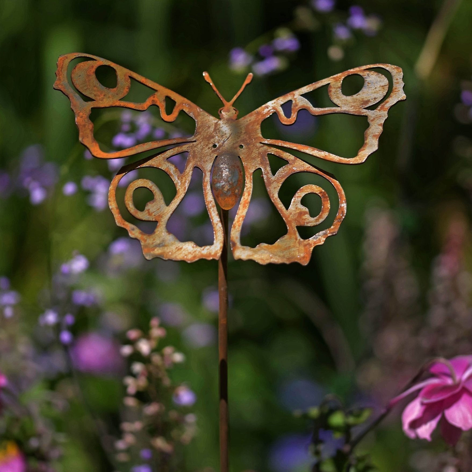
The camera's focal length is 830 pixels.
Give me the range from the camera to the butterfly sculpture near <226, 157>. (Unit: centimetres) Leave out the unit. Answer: 37.9
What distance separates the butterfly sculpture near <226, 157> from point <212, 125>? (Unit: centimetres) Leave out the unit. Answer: 2.0
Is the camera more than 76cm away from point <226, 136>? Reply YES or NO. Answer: NO
